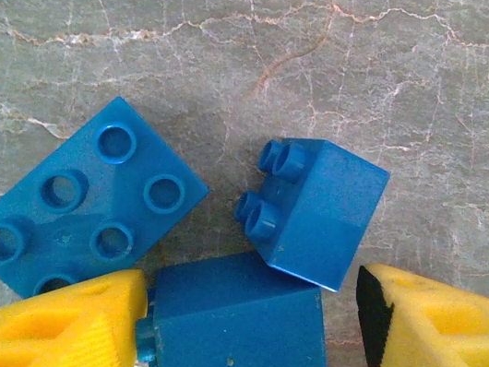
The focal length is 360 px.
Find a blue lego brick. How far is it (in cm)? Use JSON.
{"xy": [85, 214], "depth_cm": 8.2}
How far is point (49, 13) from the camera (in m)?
0.097
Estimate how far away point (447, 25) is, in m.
0.124
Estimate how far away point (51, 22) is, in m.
0.097
